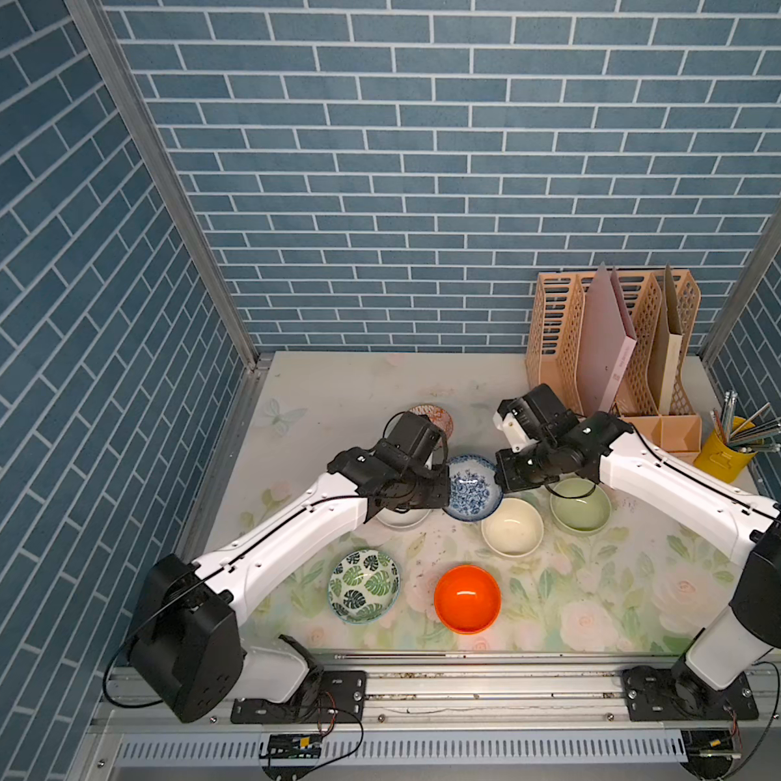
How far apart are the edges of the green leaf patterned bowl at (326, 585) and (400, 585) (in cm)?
12.7
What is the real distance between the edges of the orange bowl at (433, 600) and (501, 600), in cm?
11.6
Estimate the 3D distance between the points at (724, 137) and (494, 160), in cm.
41.1
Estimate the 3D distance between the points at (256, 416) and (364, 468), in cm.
65.0
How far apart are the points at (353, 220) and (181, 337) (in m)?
0.42
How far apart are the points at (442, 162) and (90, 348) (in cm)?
66.0
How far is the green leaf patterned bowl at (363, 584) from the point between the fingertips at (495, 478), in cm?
30.6
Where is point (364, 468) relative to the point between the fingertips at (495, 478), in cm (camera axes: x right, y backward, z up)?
-17.7, 25.3, 5.4
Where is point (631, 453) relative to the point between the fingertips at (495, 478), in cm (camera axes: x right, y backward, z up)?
14.0, 27.3, 7.6
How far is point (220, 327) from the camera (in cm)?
114.2
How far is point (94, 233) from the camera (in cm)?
73.7
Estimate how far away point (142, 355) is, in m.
0.85
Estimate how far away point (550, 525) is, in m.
0.94
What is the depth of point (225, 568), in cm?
44.3
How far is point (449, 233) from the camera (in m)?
1.00
